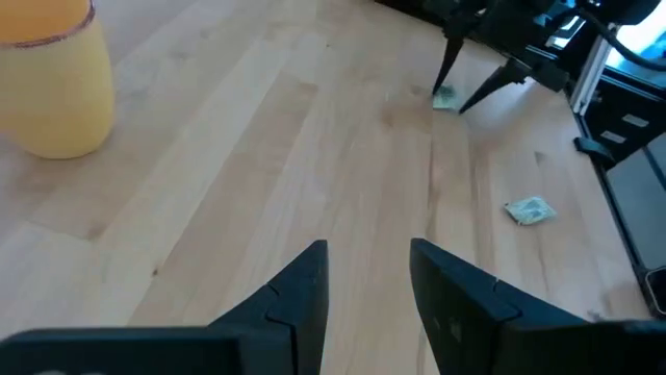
1. How far does the surface at (354, 204) lie from the point of view of this shot?
298 millimetres
2. Estimate the distance that separates the surface at (558, 265) and the surface at (273, 143).
295 millimetres
3. Is the surface at (273, 143) more than 730 millimetres from where the picture was taken?
no
4. Camera-to-surface at (574, 269) range?
322 millimetres
5. Is it more than 520 millimetres from the camera to the surface at (575, 207)?
no
6. How far are the surface at (574, 269) and the surface at (354, 204) from each other?
225 millimetres
7. am i right that the surface at (302, 50) is further from camera than the surface at (0, 159)
yes
8. Estimate how far from the lens the surface at (558, 265) is.
319 millimetres
